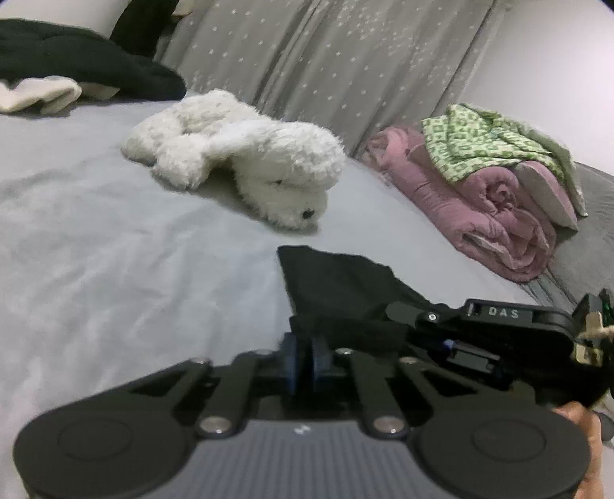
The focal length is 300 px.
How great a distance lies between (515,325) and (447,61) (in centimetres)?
252.2

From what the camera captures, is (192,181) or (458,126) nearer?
(192,181)

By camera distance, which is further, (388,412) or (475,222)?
(475,222)

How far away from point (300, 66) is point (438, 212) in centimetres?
161.4

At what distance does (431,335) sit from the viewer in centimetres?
20.3

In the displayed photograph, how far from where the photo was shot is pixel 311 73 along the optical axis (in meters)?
1.876

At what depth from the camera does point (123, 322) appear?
5.14 inches

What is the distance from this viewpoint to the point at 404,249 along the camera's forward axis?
0.491m

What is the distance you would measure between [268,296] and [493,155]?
0.898 metres

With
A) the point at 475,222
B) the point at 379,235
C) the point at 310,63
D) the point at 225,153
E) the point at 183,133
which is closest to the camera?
the point at 225,153

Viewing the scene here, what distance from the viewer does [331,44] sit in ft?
5.817

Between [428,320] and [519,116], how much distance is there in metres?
1.975

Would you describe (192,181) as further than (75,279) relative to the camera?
Yes

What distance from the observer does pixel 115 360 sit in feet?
0.361

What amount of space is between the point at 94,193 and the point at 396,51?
2.343 metres

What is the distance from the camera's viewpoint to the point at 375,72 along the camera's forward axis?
190.8cm

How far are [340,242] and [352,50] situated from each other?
6.819ft

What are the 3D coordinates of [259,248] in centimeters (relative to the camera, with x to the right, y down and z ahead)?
(-4.3, -0.1, 26.4)

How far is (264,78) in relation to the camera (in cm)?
188.0

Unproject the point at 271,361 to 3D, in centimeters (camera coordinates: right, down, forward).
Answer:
(-1.3, 4.0, 10.0)

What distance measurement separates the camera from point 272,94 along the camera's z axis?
6.270 feet

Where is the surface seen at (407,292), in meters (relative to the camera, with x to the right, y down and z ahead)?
(0.118, 0.049, 0.332)

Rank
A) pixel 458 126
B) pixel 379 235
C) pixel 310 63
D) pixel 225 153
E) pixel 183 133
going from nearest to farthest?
pixel 225 153 < pixel 183 133 < pixel 379 235 < pixel 458 126 < pixel 310 63
